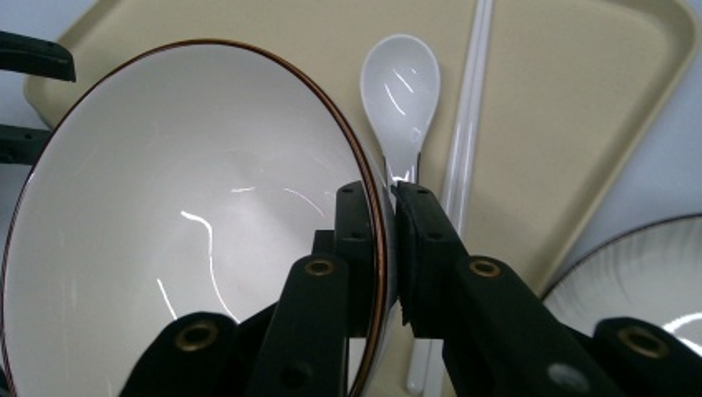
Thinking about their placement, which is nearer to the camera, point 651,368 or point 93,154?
point 651,368

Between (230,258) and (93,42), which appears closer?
(230,258)

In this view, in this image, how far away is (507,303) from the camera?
6.3 centimetres

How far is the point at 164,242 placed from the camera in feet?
0.594

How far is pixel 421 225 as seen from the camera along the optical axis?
3.32 inches

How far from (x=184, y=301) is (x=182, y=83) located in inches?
4.23

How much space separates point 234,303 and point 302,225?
5.5 cm

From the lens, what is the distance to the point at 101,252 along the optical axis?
0.574 ft

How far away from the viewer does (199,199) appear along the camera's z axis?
17.9 centimetres

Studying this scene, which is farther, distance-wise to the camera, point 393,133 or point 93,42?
point 93,42

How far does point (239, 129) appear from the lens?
6.41 inches

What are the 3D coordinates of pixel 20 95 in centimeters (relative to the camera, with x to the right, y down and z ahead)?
(-26.9, -8.5, 29.2)

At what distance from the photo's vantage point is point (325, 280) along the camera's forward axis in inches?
2.76

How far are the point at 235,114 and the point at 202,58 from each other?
33 millimetres

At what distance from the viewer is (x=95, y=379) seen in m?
0.165

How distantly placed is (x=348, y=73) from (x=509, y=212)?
0.141 metres

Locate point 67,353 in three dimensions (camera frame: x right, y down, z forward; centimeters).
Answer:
(-13.0, 7.1, 16.4)

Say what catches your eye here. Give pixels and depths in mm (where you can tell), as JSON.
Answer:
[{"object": "white plate", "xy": [646, 273]}, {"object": "long white stick", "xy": [467, 116]}, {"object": "white spoon", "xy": [398, 91]}, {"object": "white bowl", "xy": [189, 224], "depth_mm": 181}, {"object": "beige tray", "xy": [581, 100]}]
